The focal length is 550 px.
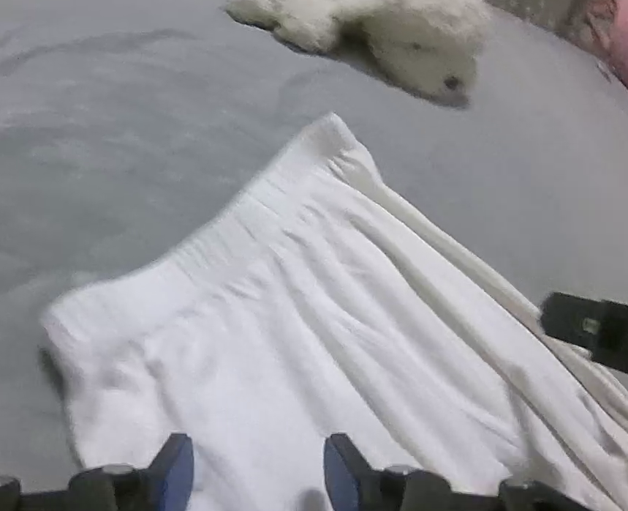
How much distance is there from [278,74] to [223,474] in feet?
1.175

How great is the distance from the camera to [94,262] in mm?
226

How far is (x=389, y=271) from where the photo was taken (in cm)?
26.8

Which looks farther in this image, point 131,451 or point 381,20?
point 381,20

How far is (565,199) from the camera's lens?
0.448 meters

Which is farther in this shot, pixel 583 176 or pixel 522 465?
pixel 583 176

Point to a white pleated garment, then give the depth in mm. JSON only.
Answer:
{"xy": [298, 313], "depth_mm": 233}

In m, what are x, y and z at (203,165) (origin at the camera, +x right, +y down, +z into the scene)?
(-0.062, -0.052, 0.307)

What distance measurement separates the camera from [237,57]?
45.4cm

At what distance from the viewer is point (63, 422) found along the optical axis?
0.167m

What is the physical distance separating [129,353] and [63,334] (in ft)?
0.083

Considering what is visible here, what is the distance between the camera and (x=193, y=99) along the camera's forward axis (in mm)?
367

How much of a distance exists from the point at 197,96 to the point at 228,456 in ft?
0.906

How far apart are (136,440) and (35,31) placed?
0.394m

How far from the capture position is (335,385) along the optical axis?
213mm

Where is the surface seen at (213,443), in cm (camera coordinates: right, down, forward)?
(-3.3, 6.2, 17.3)

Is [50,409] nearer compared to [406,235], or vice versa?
[50,409]

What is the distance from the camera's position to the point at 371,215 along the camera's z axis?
0.299 meters

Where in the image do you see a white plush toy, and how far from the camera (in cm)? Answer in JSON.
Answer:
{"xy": [372, 12], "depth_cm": 49.2}
